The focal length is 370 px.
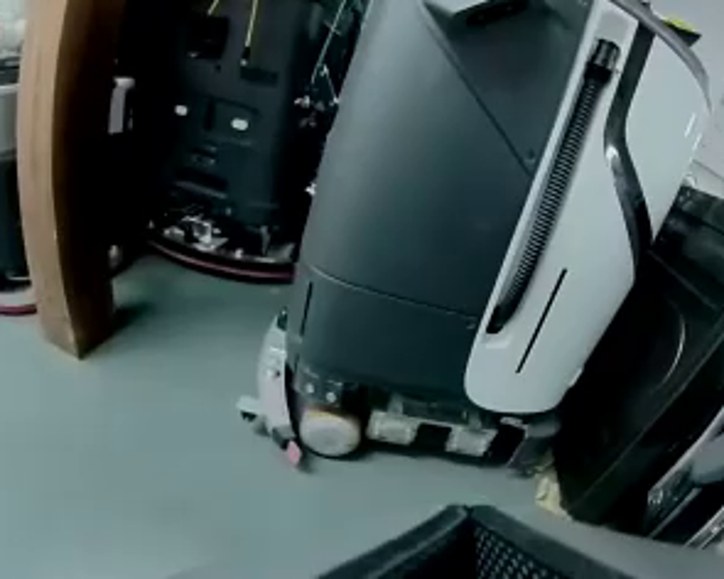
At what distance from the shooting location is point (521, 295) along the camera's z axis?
60.8 cm

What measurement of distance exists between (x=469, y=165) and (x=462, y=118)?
0.229 feet

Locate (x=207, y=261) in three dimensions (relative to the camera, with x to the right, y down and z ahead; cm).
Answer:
(-56.7, -10.7, 138.7)

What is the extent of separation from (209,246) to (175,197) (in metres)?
0.220

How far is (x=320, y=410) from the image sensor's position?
2.639ft

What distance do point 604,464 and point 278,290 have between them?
119.7 centimetres

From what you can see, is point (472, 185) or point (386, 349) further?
point (386, 349)

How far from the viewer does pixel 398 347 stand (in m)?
0.685

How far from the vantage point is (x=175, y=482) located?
0.707 m

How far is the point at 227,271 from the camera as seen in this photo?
139.3 centimetres

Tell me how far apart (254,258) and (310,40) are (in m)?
0.758

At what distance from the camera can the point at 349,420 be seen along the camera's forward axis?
2.618ft

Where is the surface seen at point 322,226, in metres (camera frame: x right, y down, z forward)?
(-0.066, -0.104, 0.635)

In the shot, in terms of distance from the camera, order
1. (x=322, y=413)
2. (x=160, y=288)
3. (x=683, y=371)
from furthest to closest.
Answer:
(x=160, y=288)
(x=322, y=413)
(x=683, y=371)

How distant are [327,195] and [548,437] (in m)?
0.740

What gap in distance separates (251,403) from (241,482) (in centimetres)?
17.1

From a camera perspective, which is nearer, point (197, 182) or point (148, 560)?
point (148, 560)

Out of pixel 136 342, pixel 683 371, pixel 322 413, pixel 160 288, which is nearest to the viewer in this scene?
pixel 683 371

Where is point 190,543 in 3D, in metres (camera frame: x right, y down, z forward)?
(-0.345, 0.453, 0.602)

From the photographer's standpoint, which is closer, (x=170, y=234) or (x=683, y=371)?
(x=683, y=371)

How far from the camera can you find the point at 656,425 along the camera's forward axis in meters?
0.555

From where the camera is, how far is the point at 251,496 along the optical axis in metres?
0.714

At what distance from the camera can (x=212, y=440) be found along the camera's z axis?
0.814 m
